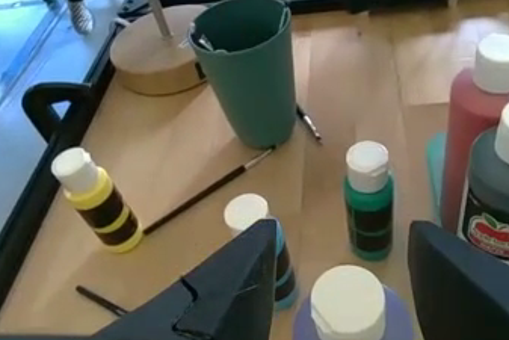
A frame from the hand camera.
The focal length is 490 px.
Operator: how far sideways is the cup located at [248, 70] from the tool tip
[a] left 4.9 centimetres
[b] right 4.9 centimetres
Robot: a
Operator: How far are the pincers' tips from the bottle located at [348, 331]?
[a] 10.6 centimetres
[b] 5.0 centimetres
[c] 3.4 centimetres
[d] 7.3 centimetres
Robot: d
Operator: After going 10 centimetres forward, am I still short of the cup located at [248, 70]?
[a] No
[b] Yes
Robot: b
